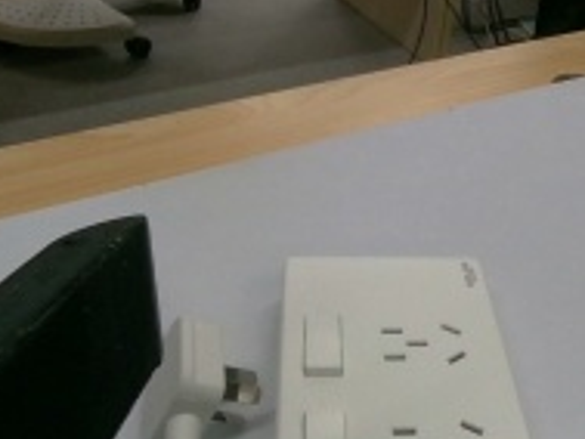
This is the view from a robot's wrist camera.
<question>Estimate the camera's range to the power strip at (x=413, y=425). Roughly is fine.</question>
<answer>That's 0.23m.</answer>
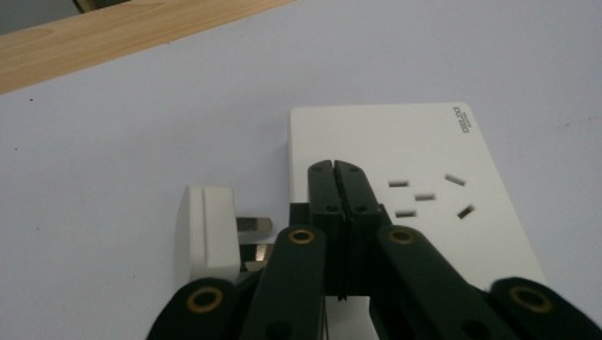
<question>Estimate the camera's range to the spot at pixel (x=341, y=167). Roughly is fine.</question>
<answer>That's 0.10m.</answer>
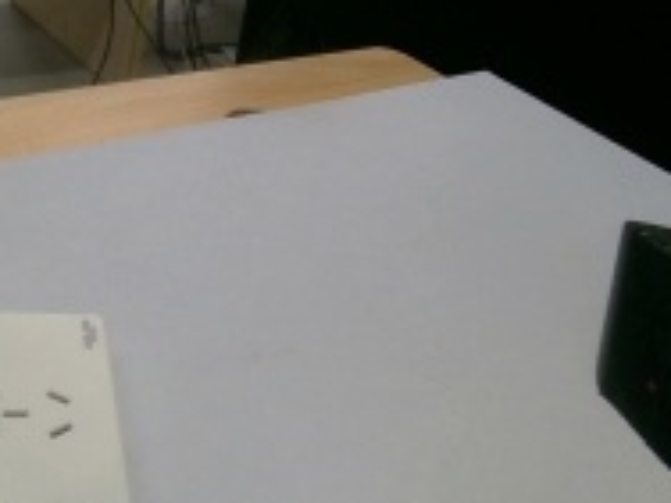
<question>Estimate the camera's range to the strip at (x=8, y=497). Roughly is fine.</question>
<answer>That's 0.21m.</answer>
